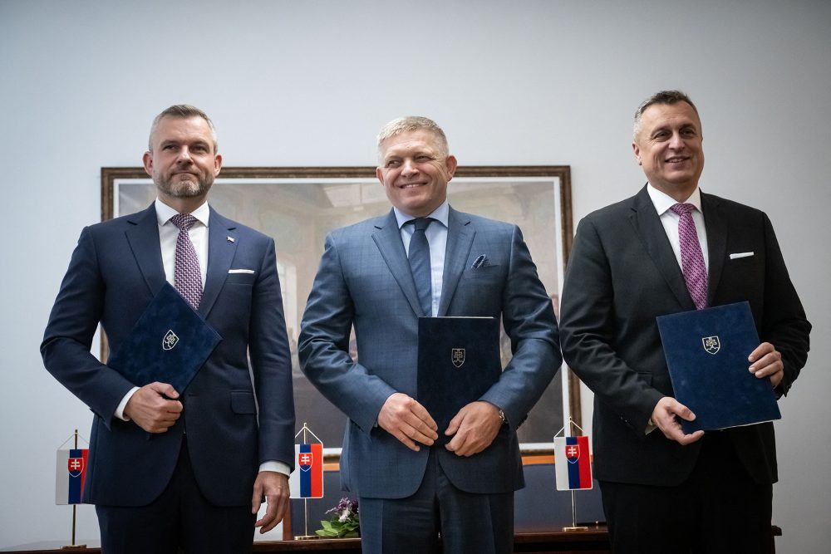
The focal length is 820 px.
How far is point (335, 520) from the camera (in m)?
3.152
